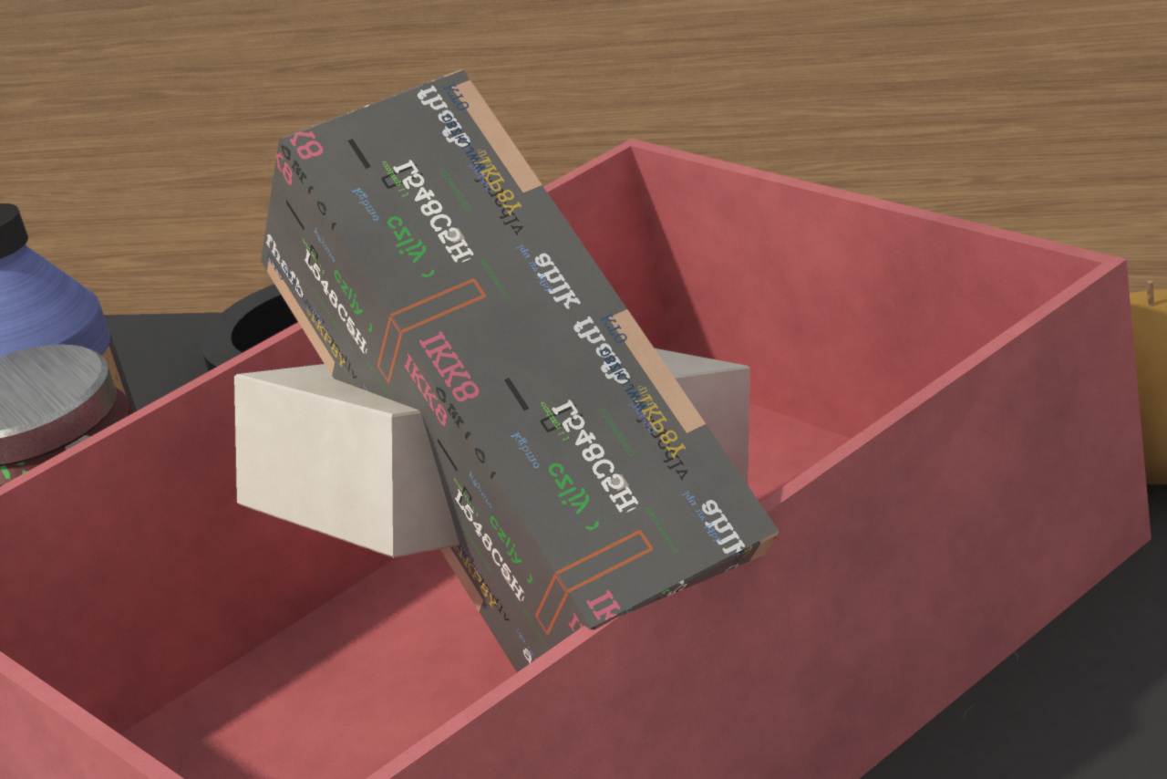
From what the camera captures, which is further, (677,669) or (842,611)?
(842,611)

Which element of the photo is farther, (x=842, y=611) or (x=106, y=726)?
(x=842, y=611)

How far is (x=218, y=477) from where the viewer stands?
2.832ft

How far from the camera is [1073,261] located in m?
0.800

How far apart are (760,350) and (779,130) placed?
1.889 meters

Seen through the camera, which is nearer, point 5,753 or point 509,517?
point 509,517

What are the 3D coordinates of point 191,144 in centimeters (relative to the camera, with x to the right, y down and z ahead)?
(-56.4, -35.2, 319.6)

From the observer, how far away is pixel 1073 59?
283.2cm

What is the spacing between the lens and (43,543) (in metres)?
0.818

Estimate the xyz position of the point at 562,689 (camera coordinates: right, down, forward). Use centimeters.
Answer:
(-0.6, 8.7, 65.0)

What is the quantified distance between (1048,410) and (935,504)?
0.062 m

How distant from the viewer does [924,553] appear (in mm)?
752

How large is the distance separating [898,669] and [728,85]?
2287 mm

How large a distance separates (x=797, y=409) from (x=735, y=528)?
29.0cm

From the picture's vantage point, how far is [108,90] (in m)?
3.476

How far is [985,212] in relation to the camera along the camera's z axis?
2.504 meters

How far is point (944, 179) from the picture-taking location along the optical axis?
2.602m
